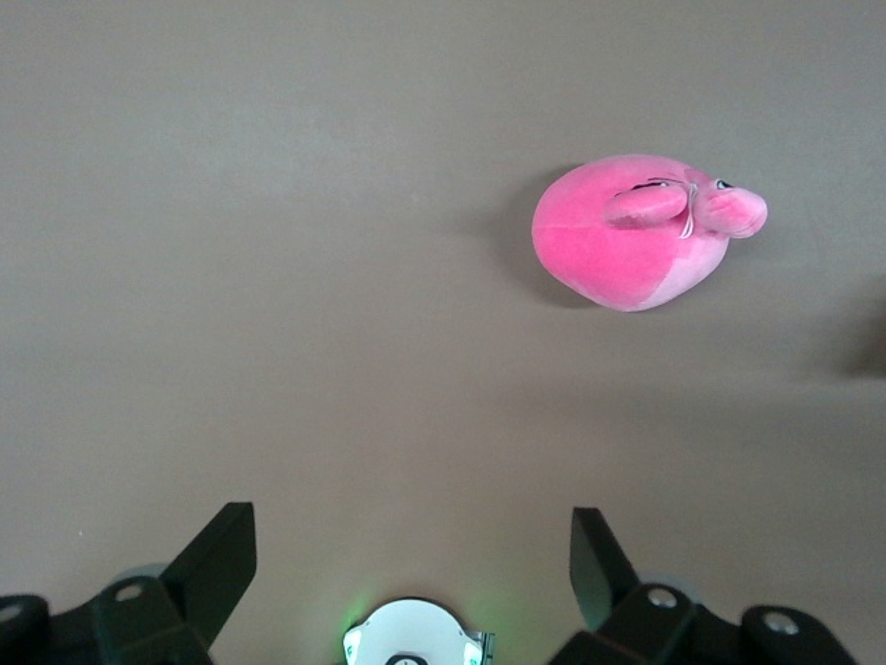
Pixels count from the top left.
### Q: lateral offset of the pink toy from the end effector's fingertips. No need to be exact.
I'd say 17 cm right.

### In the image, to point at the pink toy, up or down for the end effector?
Move up in the image.

